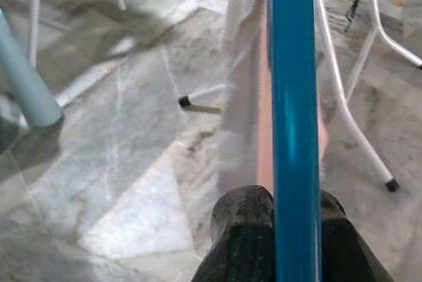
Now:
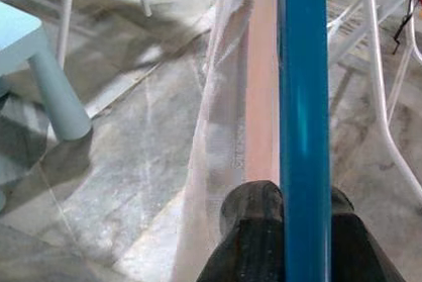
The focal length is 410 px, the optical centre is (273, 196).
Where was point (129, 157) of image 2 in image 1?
[98, 141]
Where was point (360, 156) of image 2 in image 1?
[326, 135]
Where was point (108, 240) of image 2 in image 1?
[73, 218]
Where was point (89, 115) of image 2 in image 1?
[59, 104]
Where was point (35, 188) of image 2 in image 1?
[6, 172]
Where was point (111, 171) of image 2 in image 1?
[80, 155]
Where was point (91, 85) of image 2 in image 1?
[63, 76]
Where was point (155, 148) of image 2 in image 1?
[124, 132]
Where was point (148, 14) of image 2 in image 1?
[123, 8]
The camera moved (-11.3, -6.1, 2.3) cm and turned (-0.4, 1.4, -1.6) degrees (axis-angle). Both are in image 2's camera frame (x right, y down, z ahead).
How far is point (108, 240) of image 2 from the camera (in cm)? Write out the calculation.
Same point in image 1: (73, 218)
Lens distortion: small
Corrected for the turn = (73, 218) rotated by (0.4, -1.4, 1.6) degrees = (60, 210)
Disparity in x = 60 − 108 = -48 px
Pixels from centre = 60 − 273 = -213 px
Depth = (focal length × move right − pixels from centre × move ahead) / disparity = (410 × (-11.3) − (-213) × 2.3) / (-48) = (-4633 − (-489.9)) / (-48) = -4143.1 / (-48) = 86.3 cm
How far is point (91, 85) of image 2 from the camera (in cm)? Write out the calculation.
Same point in image 1: (63, 76)
Lens distortion: small
Corrected for the turn = (63, 76) rotated by (0.4, -1.4, 1.6) degrees = (53, 65)
Disparity in x = 53 − 91 = -38 px
Pixels from centre = 53 − 273 = -220 px
Depth = (focal length × move right − pixels from centre × move ahead) / disparity = (410 × (-11.3) − (-220) × 2.3) / (-38) = (-4633 − (-506)) / (-38) = -4127 / (-38) = 108.6 cm
